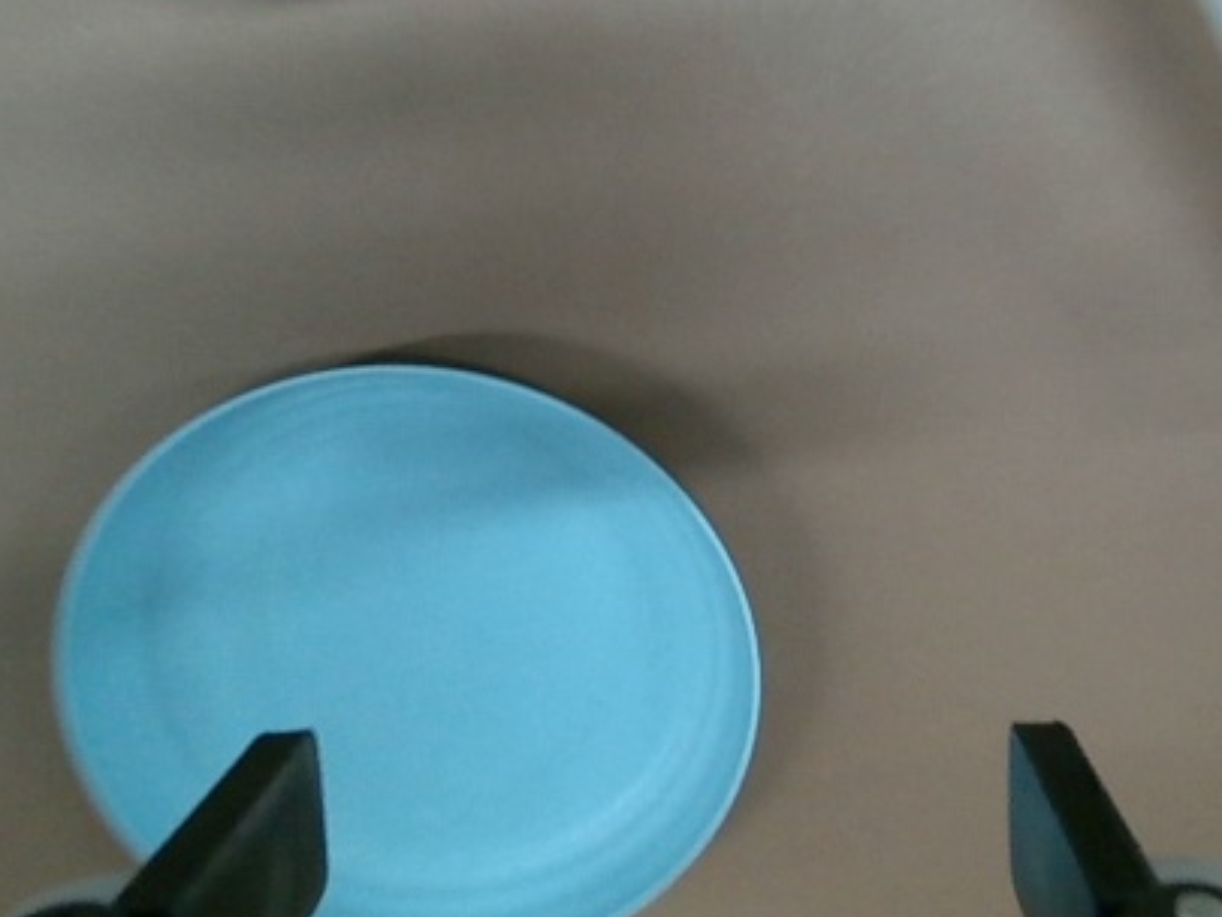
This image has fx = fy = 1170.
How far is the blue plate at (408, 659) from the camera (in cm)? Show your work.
Physical size ≈ 20.3 cm
Opposite edges: (116, 490), (707, 842)
Apparent size = sqrt((707 - 116)^2 + (842 - 490)^2) = 688 px
Distance from the camera = focal length * physical size / apparent size = 1170 * 20.3 / 688 = 34.5 cm
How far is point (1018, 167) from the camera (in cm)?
32.8
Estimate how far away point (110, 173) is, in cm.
31.7
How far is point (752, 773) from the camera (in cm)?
37.6
